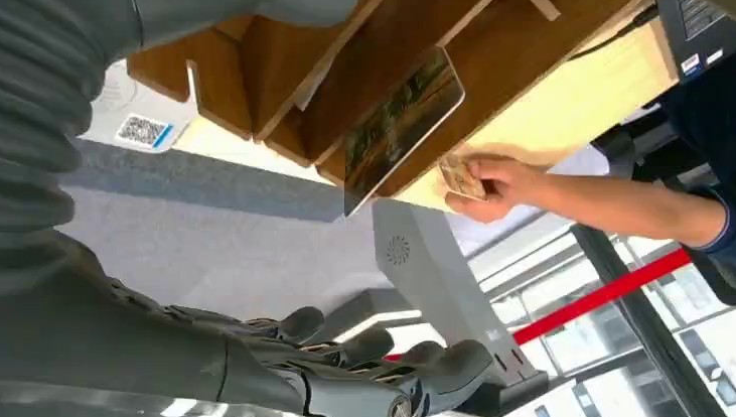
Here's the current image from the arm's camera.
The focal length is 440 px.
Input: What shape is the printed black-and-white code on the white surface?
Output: Square
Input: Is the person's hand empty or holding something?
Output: Holding something
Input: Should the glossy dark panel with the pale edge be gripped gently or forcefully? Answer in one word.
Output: Gently
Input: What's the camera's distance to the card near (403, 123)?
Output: 0.136 m.
